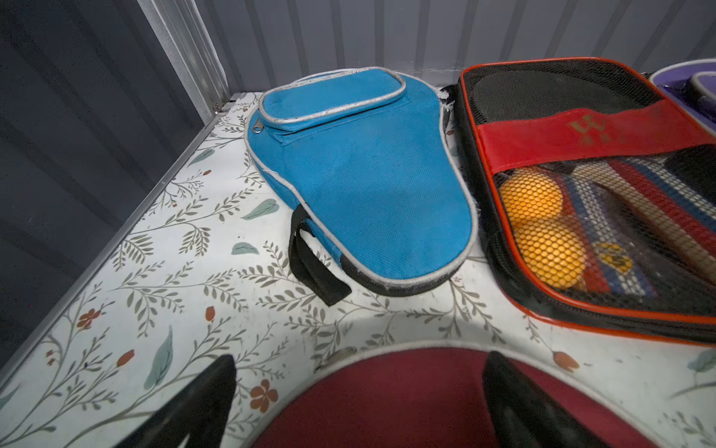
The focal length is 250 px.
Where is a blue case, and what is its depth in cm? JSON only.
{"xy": [346, 145], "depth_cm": 21.4}
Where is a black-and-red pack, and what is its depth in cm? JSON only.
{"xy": [590, 162], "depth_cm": 17.7}
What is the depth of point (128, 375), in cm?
14.7
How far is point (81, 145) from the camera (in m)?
0.251
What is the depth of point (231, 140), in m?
0.293
